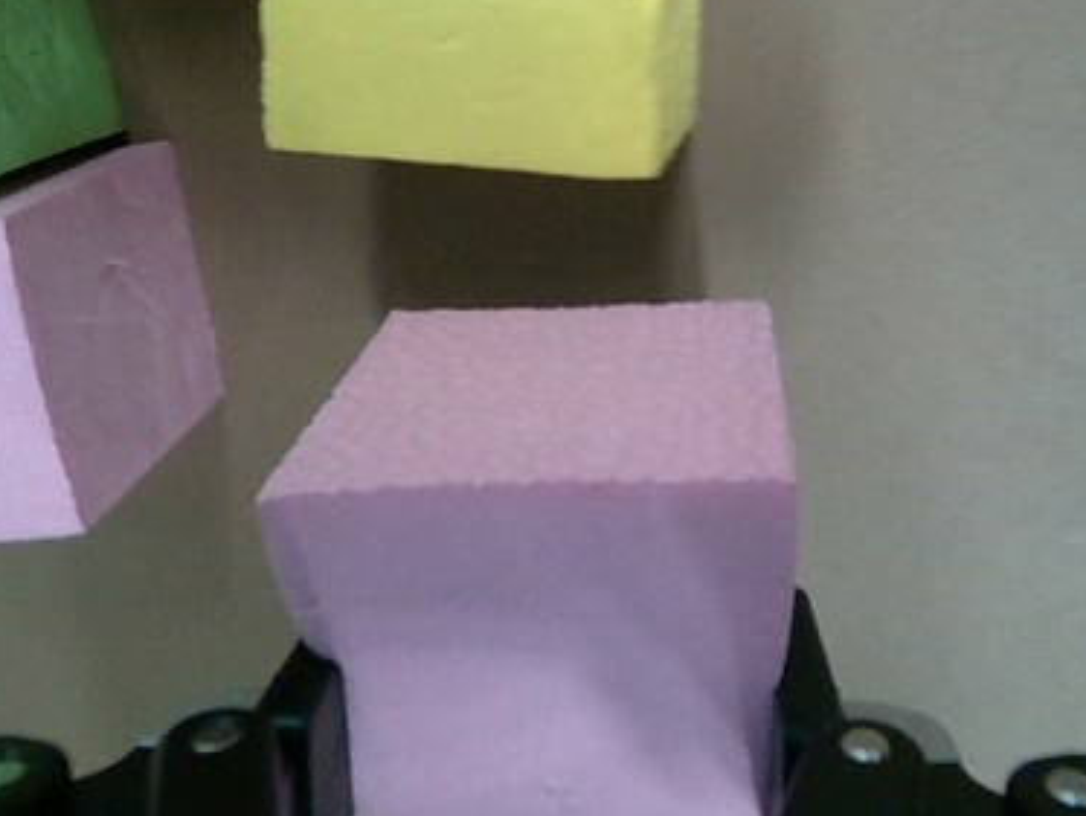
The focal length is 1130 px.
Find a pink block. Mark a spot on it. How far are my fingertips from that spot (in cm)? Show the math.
Where the fingertips would meet: pixel (571, 678), depth ≈ 16.4 cm
Pink block: pixel (527, 518), depth ≈ 12.2 cm
Ahead = object depth - fingertip depth = 12.2 - 16.4 = -4.2 cm
Right of the fingertips ≈ -0.2 cm
Down from the fingertips ≈ -3.3 cm
Distance = √(ahead² + right² + down²) = √((-4.2)² + (-0.2)² + (-3.3)²) = 5.3 cm
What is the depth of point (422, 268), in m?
0.24
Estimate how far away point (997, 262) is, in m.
0.22
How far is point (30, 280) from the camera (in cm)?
19.0
